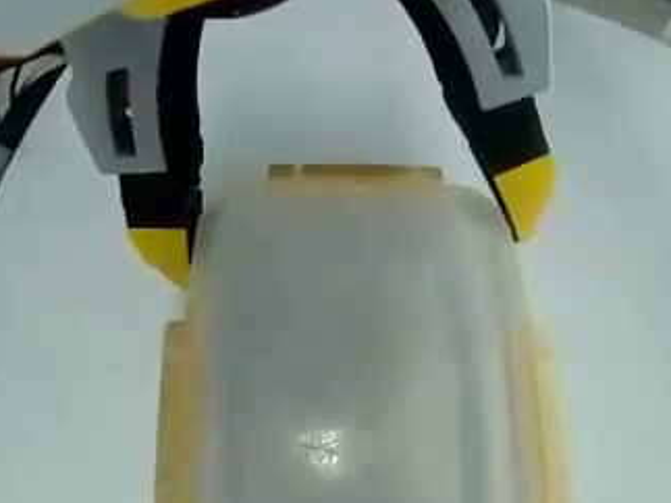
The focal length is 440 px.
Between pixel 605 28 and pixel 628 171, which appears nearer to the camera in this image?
pixel 628 171

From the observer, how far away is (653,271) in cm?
22.8

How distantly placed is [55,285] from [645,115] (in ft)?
1.569

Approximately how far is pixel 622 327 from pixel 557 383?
0.060 m

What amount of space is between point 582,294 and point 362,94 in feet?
0.632

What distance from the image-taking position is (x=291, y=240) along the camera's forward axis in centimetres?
14.8

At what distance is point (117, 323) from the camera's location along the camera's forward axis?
20.4 centimetres

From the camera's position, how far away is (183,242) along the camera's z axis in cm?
14.3

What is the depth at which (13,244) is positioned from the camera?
234 millimetres

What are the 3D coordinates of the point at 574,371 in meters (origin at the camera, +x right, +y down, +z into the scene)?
(0.121, 0.055, 0.192)

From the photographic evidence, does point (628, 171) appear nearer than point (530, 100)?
No

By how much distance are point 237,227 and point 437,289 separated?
0.233 ft

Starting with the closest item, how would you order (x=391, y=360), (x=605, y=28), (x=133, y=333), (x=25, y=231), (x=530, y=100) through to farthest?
(x=530, y=100) < (x=391, y=360) < (x=133, y=333) < (x=25, y=231) < (x=605, y=28)

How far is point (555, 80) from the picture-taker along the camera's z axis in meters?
0.329

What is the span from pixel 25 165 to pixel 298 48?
8.93 inches

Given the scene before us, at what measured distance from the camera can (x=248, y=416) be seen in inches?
5.05

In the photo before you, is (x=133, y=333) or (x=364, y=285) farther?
(x=133, y=333)

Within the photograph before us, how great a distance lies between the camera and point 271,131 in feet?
0.896

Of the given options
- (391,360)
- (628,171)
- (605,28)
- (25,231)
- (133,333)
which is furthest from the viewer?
(605,28)

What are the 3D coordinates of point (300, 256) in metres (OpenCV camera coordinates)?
(-0.012, 0.002, 0.147)

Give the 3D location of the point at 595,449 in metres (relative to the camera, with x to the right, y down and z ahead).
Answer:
(0.128, 0.090, 0.170)

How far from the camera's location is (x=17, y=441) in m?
0.169

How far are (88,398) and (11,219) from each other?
157 mm
